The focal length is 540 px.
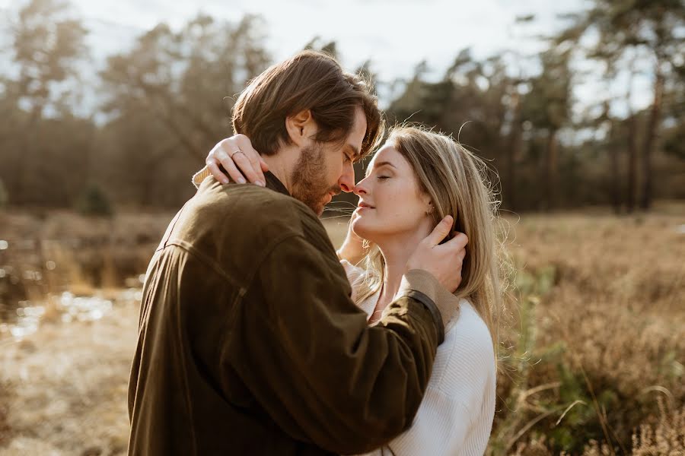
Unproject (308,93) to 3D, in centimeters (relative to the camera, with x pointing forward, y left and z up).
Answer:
(204, 13, 51)

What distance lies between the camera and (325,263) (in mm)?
1416

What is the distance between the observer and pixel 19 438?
4.34 meters

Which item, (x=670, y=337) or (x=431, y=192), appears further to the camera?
(x=670, y=337)

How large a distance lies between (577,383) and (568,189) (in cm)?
3878

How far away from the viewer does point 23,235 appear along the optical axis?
1856 cm

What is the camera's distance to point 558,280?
720 centimetres

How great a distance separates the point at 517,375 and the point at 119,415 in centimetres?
342

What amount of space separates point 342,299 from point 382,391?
251 mm

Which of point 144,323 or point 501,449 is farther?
point 501,449

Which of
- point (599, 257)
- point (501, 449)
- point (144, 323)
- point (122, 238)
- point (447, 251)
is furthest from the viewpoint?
point (122, 238)

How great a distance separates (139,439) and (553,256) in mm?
7857

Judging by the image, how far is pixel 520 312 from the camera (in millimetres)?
3754

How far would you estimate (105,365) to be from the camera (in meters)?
6.27

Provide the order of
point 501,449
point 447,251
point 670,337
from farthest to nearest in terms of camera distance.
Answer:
point 670,337 → point 501,449 → point 447,251

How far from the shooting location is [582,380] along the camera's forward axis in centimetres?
343

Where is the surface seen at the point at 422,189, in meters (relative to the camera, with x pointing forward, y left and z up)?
(2.46, -0.36, 0.17)

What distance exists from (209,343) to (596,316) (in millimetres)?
3647

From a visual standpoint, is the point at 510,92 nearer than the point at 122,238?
No

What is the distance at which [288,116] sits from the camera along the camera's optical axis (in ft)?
6.70

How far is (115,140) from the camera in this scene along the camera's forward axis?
33719 mm

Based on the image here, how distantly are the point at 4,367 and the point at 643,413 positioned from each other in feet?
20.9

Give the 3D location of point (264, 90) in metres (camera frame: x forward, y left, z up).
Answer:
(2.11, 0.30, 0.53)
